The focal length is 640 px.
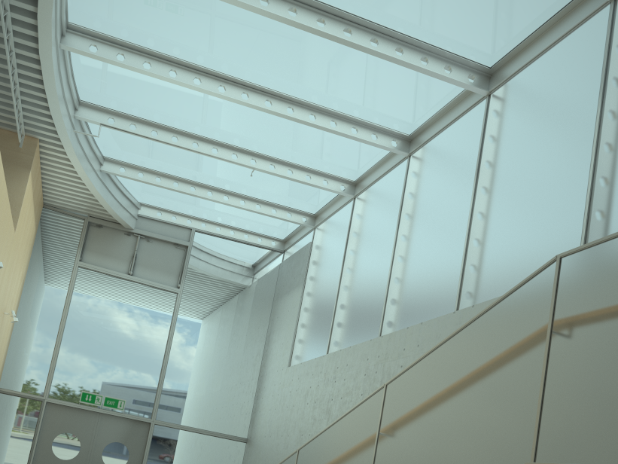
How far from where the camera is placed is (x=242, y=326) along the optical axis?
13.0 metres

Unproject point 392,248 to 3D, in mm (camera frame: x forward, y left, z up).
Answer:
(8833, -1117, -226)

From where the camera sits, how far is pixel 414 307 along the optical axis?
7702 millimetres

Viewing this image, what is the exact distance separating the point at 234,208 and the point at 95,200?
2.51 m

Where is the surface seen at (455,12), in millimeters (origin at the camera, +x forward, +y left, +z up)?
(7004, -1413, 2039)

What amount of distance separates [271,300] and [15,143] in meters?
5.76

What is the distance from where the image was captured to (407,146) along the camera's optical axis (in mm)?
9318

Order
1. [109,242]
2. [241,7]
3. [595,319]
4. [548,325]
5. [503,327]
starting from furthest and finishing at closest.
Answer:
[109,242] → [241,7] → [503,327] → [548,325] → [595,319]

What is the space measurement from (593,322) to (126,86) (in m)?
7.50

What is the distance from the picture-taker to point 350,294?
31.8 feet

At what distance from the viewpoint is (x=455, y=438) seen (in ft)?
11.1

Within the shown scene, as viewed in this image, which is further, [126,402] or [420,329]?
[126,402]

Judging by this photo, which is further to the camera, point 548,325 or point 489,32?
point 489,32

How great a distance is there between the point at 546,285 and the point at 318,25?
468 centimetres

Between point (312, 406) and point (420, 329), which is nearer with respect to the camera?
point (420, 329)

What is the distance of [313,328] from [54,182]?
4.97 m

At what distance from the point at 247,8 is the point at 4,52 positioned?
2877 mm

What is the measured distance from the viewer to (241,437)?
12250 mm

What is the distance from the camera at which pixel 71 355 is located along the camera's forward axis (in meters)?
11.6

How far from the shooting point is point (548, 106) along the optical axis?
6611mm

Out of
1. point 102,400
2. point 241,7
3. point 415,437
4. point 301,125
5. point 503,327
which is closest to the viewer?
point 503,327

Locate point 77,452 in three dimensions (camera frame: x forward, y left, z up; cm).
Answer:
(1109, 427, -394)

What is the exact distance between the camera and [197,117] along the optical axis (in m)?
9.51
